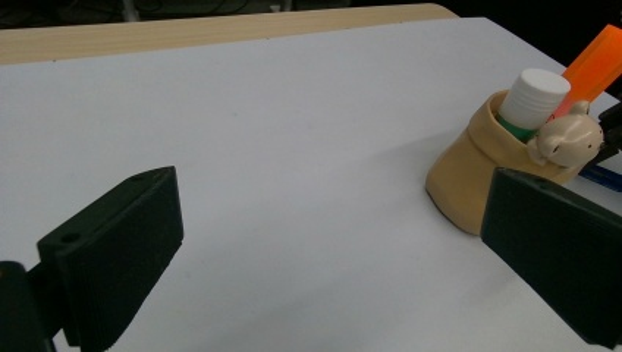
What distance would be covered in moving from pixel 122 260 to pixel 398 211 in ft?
0.638

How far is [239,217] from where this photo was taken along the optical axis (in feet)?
0.668

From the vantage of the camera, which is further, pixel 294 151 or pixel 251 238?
pixel 294 151

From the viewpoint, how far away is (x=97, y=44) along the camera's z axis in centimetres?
32.0

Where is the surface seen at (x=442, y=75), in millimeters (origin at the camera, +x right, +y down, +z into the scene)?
(155, -117, 370)

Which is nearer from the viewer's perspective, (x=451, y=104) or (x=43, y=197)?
(x=43, y=197)

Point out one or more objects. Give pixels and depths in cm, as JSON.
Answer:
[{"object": "white-capped tube", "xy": [537, 96], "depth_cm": 17.0}, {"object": "tan pen holder", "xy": [476, 182], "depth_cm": 20.5}, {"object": "orange marker", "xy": [594, 62], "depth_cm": 18.7}]

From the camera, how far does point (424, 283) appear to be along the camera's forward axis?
19.7 centimetres

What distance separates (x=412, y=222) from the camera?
0.227 meters

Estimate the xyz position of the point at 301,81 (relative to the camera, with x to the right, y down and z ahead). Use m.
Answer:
(-0.008, -0.092, 0.311)

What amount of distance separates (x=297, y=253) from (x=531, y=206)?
0.453ft

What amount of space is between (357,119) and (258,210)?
5.25 inches

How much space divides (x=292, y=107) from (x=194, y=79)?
92 mm

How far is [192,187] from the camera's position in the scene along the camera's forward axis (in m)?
0.211

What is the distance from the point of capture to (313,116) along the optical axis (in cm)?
28.1

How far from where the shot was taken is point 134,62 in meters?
0.283

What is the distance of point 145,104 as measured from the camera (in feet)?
0.829

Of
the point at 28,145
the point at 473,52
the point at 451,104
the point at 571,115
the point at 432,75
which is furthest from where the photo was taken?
the point at 473,52
